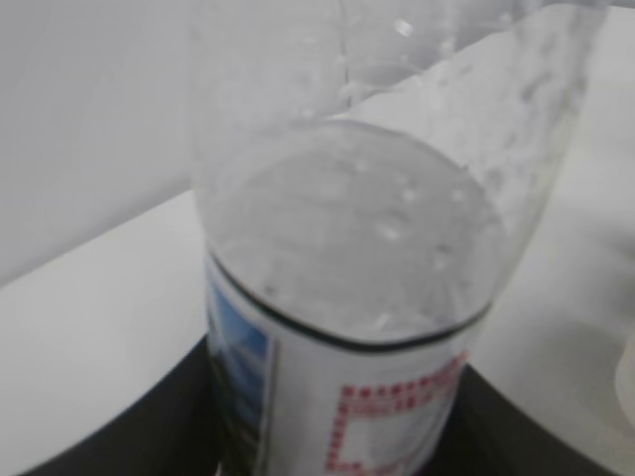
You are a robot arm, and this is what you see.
* **less depth (the surface at (9,17) vs the surface at (109,134)):** the surface at (9,17)
* **distance from camera to the surface at (192,128):** 37.4 cm
* **Euclidean distance the surface at (9,17) to the surface at (18,385):** 19.5 cm
* **the surface at (65,447) depth (from camera):** 21.2 cm
